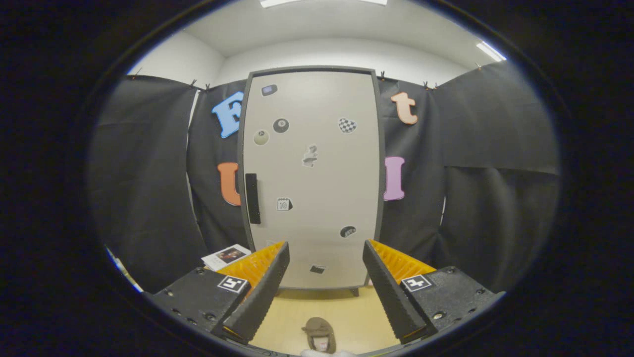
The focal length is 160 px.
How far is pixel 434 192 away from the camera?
92.5 cm

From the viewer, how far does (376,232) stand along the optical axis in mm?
414

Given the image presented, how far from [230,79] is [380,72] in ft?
4.076

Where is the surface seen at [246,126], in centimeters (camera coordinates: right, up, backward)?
(-20.6, 17.0, -37.9)

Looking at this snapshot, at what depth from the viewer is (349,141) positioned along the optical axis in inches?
15.26

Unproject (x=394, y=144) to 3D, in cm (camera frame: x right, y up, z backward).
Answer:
(48.1, 27.1, -95.4)

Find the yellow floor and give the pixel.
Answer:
(346,317)

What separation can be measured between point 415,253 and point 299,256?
1.051m

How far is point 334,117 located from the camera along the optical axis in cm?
38.2

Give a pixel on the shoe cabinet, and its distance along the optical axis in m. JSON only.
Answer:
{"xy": [311, 173], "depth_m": 0.395}

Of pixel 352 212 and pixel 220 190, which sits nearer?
pixel 352 212

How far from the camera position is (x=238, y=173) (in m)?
0.390

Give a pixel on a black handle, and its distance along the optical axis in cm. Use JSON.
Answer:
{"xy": [252, 199], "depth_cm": 39.6}

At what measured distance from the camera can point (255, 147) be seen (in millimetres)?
386

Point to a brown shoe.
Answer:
[319,333]

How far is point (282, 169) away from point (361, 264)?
405 mm

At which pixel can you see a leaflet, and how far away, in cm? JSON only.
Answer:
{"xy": [225, 256], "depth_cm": 58.1}

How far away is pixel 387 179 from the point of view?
959 mm

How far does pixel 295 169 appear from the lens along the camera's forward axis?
15.52 inches

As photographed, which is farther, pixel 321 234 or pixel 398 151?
pixel 398 151

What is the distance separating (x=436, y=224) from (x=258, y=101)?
134.3 centimetres
